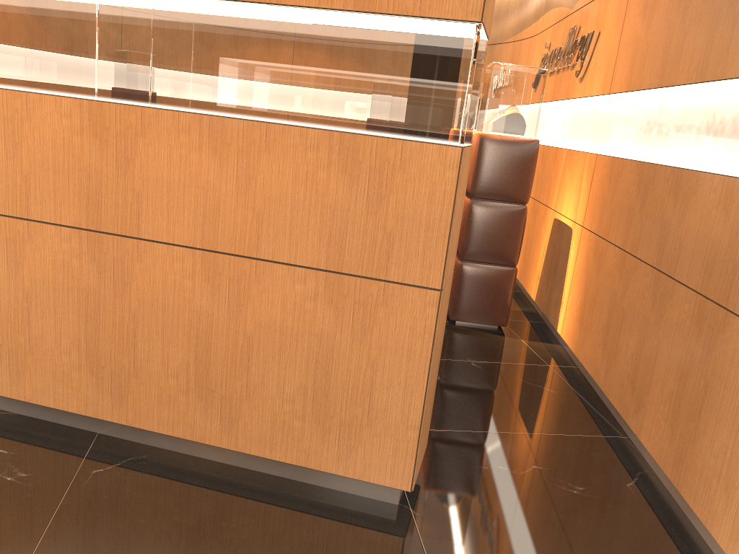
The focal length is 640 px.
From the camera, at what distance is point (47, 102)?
252 centimetres

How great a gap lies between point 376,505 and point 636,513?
3.73 feet

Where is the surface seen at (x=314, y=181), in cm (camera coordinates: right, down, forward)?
(-20, -35, 234)

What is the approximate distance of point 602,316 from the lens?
12.9ft

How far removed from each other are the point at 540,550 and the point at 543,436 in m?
0.98

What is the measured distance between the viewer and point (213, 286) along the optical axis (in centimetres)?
253

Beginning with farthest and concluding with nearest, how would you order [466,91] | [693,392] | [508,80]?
1. [508,80]
2. [693,392]
3. [466,91]

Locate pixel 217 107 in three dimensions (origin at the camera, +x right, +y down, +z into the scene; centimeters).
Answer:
(-56, -63, 237)

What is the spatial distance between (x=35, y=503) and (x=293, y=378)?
104 centimetres

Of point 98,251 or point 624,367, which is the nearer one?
point 98,251

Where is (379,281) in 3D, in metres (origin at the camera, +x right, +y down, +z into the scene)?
(0.04, 0.02, 2.37)

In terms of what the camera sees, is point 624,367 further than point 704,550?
Yes

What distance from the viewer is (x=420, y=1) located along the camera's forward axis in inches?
83.9

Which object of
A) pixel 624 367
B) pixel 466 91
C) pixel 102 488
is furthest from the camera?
pixel 624 367

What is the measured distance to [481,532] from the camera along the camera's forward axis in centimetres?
249

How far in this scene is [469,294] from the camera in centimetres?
500

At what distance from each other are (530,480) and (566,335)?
6.32ft

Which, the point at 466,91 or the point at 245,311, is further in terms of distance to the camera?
the point at 245,311

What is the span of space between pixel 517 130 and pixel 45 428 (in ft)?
11.8

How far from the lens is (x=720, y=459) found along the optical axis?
8.14 feet

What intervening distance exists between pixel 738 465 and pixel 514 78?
315 cm

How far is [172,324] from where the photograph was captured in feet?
8.55

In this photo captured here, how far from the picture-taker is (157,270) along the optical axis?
257 centimetres
